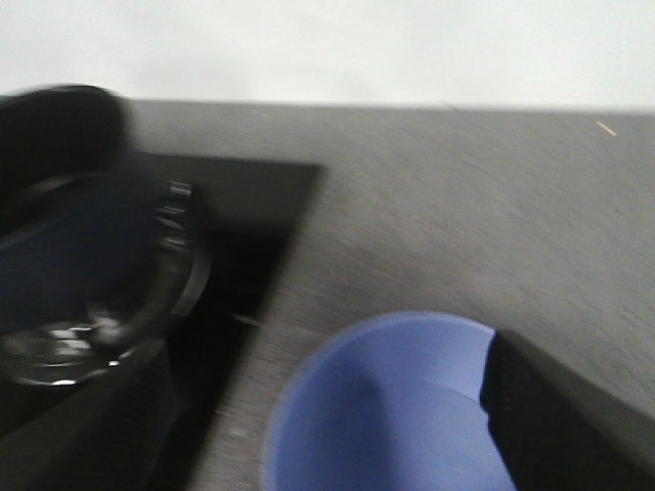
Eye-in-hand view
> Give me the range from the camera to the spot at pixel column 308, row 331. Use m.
0.374 meters
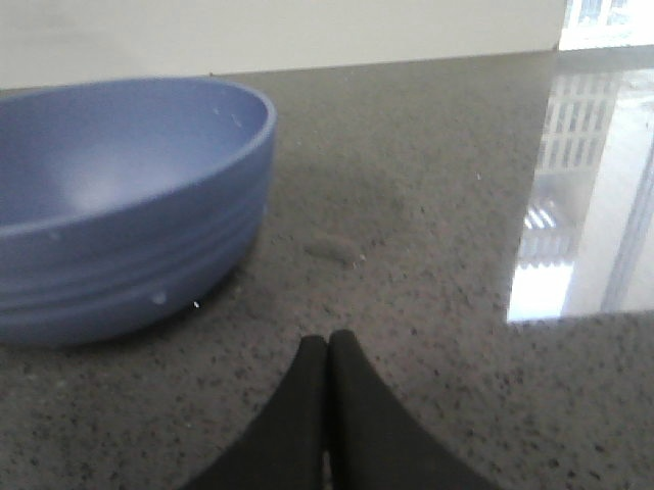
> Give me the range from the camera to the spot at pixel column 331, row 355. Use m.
0.100 meters
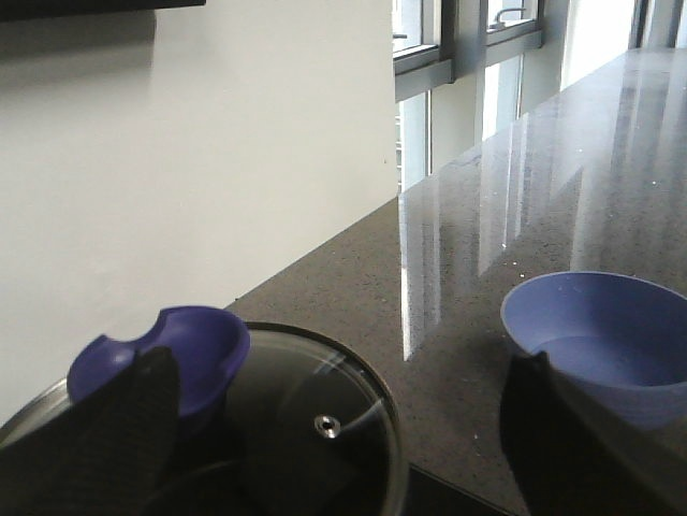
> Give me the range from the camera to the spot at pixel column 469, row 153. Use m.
1.005 meters
